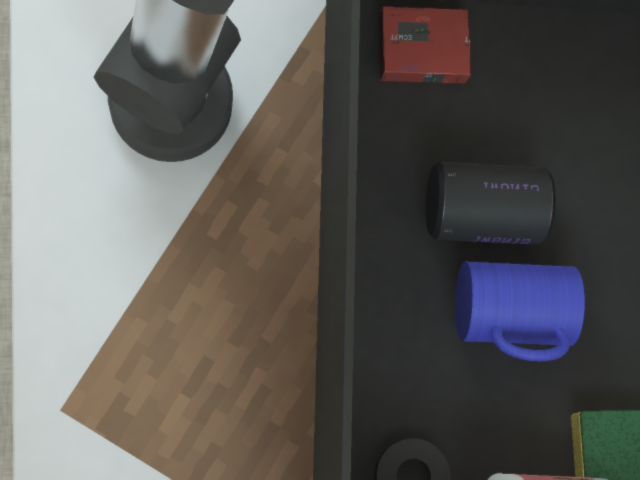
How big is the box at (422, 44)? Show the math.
True size ≈ 8.9 cm
Endpoints: (380, 43), (469, 46)
Size in pixels = sqrt((469 - 380)^2 + (46 - 43)^2) = 89 px
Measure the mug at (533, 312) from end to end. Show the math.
True size ≈ 11.9 cm
Endpoints: (455, 309), (583, 315)
Size in pixels = sqrt((583 - 455)^2 + (315 - 309)^2) = 128 px
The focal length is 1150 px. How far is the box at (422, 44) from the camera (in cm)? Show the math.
Distance = focal length * true size / size in pixels = 1150 * 8.9 / 89 = 115.0 cm
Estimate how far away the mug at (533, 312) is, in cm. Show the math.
Distance = focal length * true size / size in pixels = 1150 * 11.9 / 128 = 106.9 cm
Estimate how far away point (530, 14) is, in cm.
118.6
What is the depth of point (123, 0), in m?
1.147
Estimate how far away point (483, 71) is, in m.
1.166
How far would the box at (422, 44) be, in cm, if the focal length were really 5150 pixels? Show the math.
Distance = focal length * true size / size in pixels = 5150 * 8.9 / 89 = 515.0 cm
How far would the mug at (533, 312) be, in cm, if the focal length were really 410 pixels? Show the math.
Distance = focal length * true size / size in pixels = 410 * 11.9 / 128 = 38.1 cm
